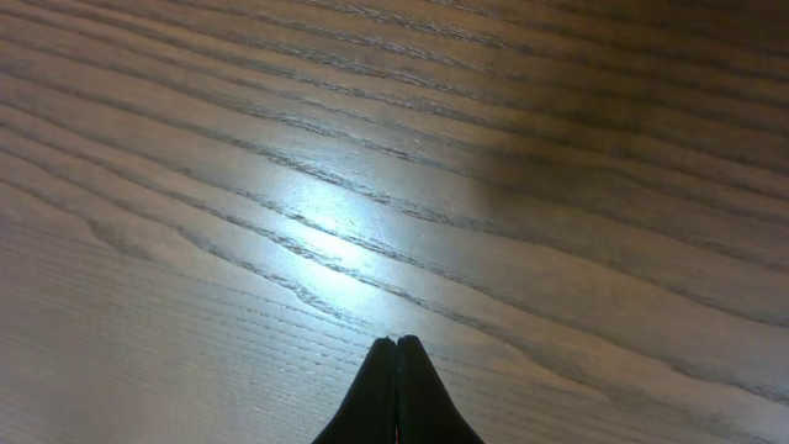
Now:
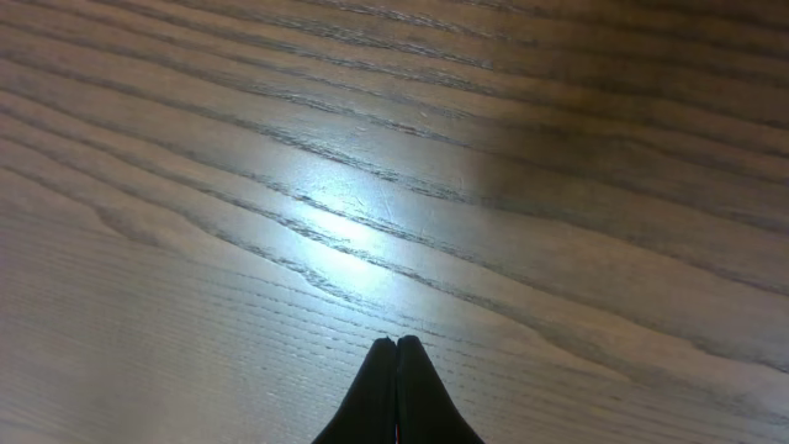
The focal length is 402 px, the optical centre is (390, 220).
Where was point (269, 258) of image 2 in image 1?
[261, 274]
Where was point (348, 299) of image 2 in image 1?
[338, 316]
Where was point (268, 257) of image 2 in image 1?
[260, 273]
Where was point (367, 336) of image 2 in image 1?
[356, 352]
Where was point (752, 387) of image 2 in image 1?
[726, 408]
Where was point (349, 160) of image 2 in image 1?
[343, 182]
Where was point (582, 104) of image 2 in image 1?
[566, 136]
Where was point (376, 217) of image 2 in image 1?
[368, 237]
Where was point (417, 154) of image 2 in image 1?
[408, 178]
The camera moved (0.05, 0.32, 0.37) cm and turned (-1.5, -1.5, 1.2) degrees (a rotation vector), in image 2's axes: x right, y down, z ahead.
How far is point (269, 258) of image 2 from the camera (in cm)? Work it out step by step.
In image 1: (261, 274)
Lens distortion: small
Corrected for the turn = (261, 274) rotated by (1.5, 1.5, -1.2) degrees = (274, 265)
Disparity in y = 265 − 258 = 7 px, too small to triangulate
Estimated depth ≈ 15.0 cm
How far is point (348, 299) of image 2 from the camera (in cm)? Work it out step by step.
In image 1: (338, 316)
Lens distortion: small
Corrected for the turn = (338, 316) rotated by (1.5, 1.5, -1.2) degrees = (351, 306)
Disparity in y = 306 − 299 = 7 px, too small to triangulate
Estimated depth ≈ 15.0 cm
